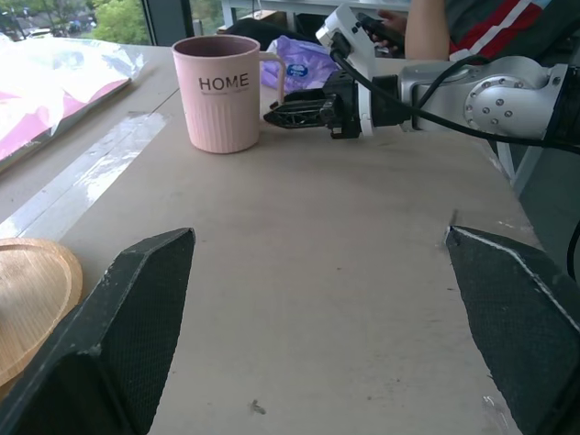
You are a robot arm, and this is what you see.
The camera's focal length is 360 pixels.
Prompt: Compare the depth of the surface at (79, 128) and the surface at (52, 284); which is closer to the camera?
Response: The closer one is the surface at (52, 284).

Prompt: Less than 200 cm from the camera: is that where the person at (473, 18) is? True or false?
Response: true

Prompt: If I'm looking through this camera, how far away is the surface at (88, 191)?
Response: Looks like 34.2 cm.

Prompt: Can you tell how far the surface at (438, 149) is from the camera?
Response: About 41.1 cm.

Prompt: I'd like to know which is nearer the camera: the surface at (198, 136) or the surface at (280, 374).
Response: It's the surface at (280, 374).

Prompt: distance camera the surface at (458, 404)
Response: About 19.9 cm from the camera.

